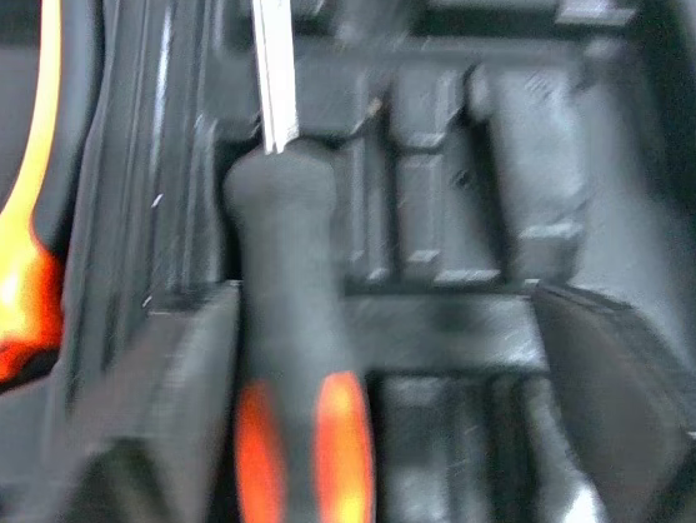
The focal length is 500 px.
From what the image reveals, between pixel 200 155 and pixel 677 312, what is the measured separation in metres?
0.117

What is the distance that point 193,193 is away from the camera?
103 mm

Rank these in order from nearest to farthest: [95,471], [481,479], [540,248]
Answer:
1. [95,471]
2. [481,479]
3. [540,248]

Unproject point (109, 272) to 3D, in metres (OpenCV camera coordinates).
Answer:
(-0.047, 0.002, 0.097)

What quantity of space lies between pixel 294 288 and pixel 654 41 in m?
0.117

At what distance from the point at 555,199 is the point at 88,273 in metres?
0.099

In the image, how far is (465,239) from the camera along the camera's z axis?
4.39 inches

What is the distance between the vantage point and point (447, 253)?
0.362 feet

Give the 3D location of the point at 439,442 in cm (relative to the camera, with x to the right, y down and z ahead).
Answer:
(1.9, 3.7, 10.0)

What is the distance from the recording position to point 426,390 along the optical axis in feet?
0.339

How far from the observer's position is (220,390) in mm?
76

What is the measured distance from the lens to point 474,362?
106 millimetres

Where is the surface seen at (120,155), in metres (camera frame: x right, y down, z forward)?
(-0.047, -0.022, 0.103)

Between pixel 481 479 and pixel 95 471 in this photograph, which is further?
pixel 481 479

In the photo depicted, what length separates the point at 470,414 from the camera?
10.3cm

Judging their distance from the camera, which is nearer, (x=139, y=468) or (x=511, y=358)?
(x=139, y=468)

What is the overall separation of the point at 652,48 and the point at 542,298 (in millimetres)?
89

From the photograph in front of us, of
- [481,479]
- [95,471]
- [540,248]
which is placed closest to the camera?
[95,471]

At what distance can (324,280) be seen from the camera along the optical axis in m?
0.101

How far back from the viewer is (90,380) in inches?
3.59

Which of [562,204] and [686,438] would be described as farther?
[562,204]

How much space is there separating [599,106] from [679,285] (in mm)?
51

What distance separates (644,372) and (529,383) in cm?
3.4
